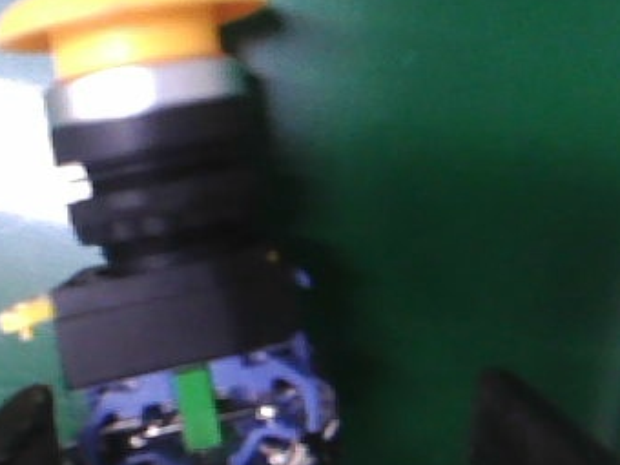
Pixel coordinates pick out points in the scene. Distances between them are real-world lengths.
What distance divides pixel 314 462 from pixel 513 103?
0.068m

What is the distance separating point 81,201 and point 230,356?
2.9 centimetres

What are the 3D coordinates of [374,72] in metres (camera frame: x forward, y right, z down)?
(0.149, 0.011, -0.027)

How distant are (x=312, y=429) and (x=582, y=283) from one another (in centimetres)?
5.7

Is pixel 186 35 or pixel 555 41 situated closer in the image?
pixel 186 35

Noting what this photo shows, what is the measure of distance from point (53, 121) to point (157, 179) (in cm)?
1.7

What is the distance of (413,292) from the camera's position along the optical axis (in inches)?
5.94

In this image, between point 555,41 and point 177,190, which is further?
point 555,41

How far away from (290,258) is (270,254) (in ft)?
0.103

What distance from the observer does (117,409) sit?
119mm

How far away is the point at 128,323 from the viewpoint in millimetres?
114

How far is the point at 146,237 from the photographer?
0.389 ft

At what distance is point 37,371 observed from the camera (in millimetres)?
149

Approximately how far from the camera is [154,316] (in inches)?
4.50

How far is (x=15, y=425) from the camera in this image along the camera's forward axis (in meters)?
0.098

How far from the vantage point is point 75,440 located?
0.401 feet

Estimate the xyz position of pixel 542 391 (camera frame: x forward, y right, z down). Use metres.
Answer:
(0.153, 0.038, 0.026)

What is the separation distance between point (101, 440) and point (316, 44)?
72 millimetres

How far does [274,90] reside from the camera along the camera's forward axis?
0.487 feet

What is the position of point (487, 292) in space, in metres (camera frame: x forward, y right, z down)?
(0.152, 0.029, 0.010)

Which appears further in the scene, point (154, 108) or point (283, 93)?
point (283, 93)
